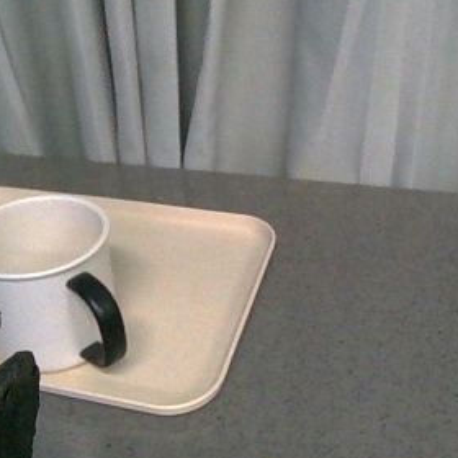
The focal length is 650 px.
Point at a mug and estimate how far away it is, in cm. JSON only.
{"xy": [35, 280], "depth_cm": 38.5}
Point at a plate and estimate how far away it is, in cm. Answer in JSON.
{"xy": [190, 303], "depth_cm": 49.7}
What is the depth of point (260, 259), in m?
0.546
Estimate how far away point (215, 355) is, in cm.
44.8
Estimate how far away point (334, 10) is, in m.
0.555
